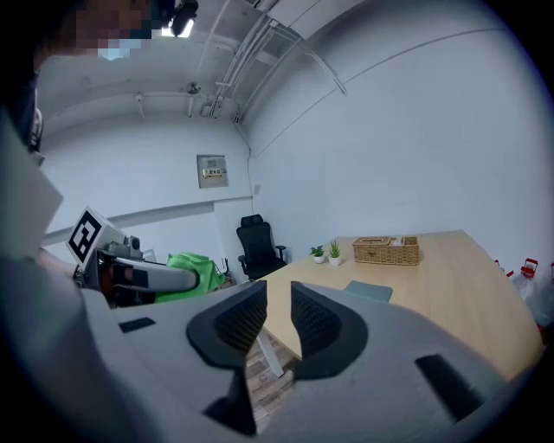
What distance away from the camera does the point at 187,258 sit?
0.463 feet

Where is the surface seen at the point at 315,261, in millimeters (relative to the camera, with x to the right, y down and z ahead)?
(208, 256, 723)

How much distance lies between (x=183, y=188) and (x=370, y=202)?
7.552 ft

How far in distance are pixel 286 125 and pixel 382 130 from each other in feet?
3.918

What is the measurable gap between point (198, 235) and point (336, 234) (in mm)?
1888

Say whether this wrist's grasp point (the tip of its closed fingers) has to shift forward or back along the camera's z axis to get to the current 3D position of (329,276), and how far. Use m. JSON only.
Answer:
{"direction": "forward", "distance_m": 0.441}

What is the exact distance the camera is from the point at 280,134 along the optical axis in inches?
64.21

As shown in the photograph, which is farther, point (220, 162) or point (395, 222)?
point (220, 162)

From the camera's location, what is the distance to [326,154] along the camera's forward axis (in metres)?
1.192

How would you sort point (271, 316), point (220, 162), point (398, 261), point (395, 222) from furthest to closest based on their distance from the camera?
point (220, 162)
point (395, 222)
point (398, 261)
point (271, 316)

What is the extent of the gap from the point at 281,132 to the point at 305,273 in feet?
5.804

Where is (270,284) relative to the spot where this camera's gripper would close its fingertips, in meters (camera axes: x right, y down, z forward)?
(-0.038, 0.269, 0.482)

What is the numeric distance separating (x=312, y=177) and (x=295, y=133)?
61.9 centimetres

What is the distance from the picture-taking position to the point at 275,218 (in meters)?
2.043

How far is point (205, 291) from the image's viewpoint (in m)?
0.134

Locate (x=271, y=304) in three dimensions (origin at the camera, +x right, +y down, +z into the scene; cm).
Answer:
(-3.1, 32.3, 43.5)

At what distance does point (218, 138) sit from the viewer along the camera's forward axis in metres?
2.034

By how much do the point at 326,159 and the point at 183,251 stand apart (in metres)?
2.193

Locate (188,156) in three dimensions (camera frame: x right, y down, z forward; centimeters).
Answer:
(-144.5, -97.5, 169.8)

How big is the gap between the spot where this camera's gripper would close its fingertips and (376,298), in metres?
0.416

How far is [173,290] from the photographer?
11.2 centimetres

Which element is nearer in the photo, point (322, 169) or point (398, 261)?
point (398, 261)

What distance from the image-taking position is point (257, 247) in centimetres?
201.1

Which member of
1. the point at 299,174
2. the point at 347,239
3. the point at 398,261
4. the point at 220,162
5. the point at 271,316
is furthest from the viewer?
the point at 220,162

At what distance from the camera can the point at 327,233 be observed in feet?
4.416

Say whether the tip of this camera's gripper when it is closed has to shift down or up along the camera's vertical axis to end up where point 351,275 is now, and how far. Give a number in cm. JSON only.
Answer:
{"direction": "down", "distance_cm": 20.1}
